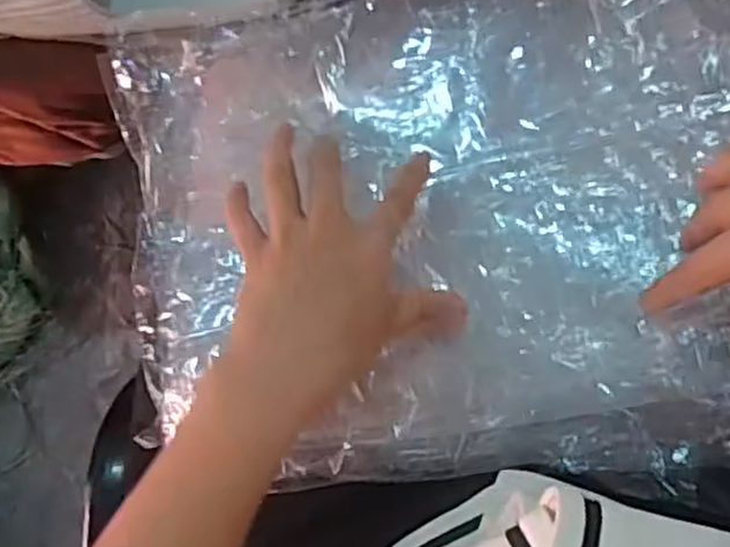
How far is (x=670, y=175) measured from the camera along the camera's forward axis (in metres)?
0.473

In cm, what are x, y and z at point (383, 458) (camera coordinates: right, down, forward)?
(1.0, 10.0, 43.3)

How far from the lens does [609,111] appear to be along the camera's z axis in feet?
1.620

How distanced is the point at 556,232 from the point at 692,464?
0.495 ft

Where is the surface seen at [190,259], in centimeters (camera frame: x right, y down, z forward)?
(-11.3, -1.0, 51.3)

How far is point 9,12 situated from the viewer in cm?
52.6

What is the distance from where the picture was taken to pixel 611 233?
0.477 m

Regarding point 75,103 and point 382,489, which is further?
point 75,103

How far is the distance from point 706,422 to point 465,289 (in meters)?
0.149

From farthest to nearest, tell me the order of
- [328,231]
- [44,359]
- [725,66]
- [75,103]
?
[44,359]
[75,103]
[725,66]
[328,231]

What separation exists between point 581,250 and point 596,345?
0.059m

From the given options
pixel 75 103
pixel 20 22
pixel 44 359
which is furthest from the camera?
pixel 44 359

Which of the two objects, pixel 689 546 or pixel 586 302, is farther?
pixel 586 302

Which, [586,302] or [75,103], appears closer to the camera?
[586,302]

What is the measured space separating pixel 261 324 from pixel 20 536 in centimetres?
92.3

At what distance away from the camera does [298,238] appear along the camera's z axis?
421 mm

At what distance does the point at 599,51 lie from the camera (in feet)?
1.623

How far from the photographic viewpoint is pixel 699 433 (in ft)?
1.403

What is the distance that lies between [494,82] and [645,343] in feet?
0.619

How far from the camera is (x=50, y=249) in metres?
1.108

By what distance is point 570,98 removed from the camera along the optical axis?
50.2 cm

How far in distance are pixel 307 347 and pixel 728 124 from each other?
281mm

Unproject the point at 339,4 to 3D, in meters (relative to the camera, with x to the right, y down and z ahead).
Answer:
(-0.016, -0.173, 0.503)
